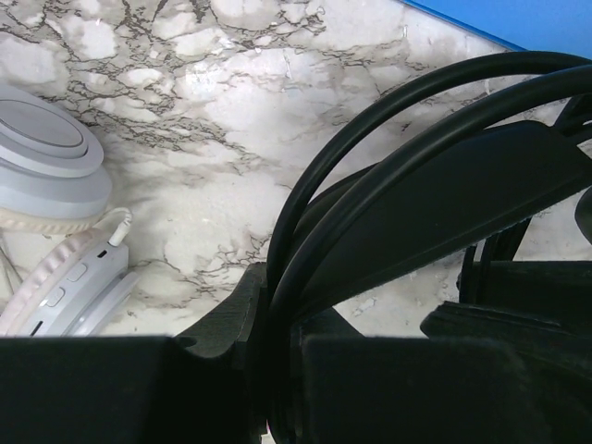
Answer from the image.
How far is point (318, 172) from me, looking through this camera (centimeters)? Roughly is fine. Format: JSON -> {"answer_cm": 11}
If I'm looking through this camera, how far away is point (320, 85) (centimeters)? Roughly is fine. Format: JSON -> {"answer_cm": 23}
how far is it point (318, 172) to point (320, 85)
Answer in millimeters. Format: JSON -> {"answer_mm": 142}
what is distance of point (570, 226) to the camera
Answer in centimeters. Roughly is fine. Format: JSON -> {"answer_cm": 27}
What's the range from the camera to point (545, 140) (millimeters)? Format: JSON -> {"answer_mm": 95}
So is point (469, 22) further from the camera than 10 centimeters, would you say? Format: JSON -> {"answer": true}
